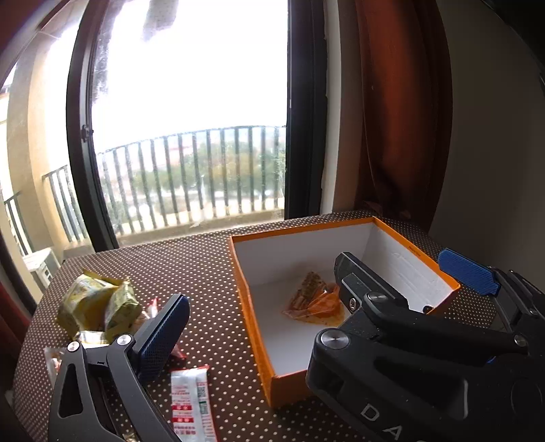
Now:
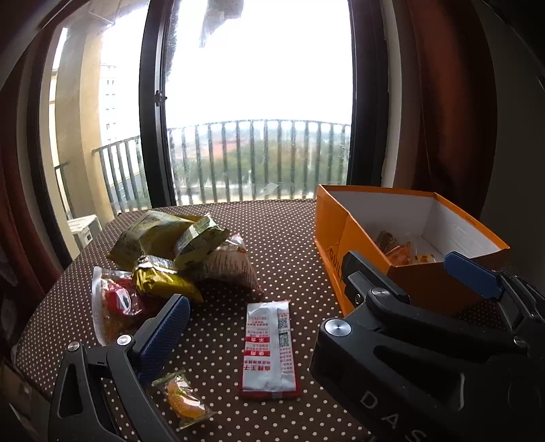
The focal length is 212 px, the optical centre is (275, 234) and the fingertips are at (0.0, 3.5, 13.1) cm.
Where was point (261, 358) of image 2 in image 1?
[187, 424]
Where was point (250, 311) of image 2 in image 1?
[174, 380]
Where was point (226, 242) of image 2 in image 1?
[142, 314]
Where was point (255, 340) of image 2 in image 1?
[180, 408]
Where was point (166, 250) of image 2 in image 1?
[98, 318]
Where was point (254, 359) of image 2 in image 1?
[181, 425]
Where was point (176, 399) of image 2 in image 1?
out of view
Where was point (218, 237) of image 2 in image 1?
[133, 311]
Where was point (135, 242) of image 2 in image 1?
[71, 316]
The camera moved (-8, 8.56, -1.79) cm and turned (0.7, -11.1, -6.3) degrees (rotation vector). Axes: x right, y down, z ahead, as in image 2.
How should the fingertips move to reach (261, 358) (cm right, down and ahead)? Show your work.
In image 1: (187, 424)
Lens distortion: too large to triangulate
Depth ≈ 18.5 cm
Right of the camera ≈ -1.4 cm
Down from the camera ≈ 12.4 cm
From the fingertips = (right, down, depth) - fingertips = (-1.4, 12.4, 18.5) - (0.0, 3.5, 13.1) = (-1.4, 8.9, 5.4) cm
Between the fingers? no
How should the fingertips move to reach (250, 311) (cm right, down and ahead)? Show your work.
In image 1: (174, 380)
Lens distortion: too large to triangulate
Depth ≈ 23.8 cm
Right of the camera ≈ -3.0 cm
Down from the camera ≈ 9.2 cm
From the fingertips = (right, down, depth) - fingertips = (-3.0, 9.2, 23.8) - (0.0, 3.5, 13.1) = (-3.0, 5.7, 10.7) cm
Between the fingers? no
